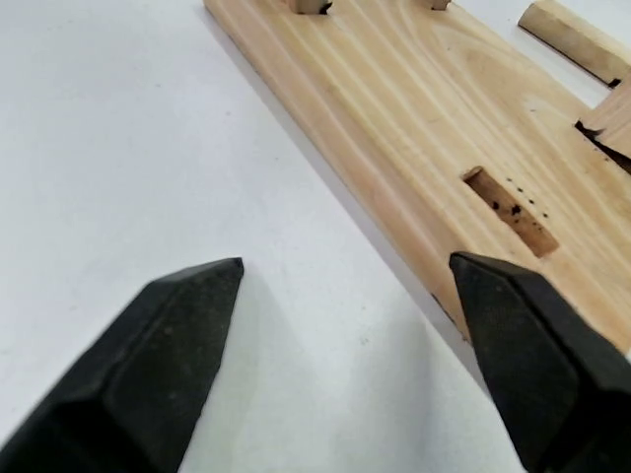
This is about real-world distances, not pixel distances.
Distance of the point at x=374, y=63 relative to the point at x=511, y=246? roughly 9.5 centimeters
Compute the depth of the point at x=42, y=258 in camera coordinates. Maybe 8.7 centimeters.
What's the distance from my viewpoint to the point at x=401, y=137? I'd say 12.2 centimeters.
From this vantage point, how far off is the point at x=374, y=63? The point at x=374, y=63 sits about 13.0 centimeters away.
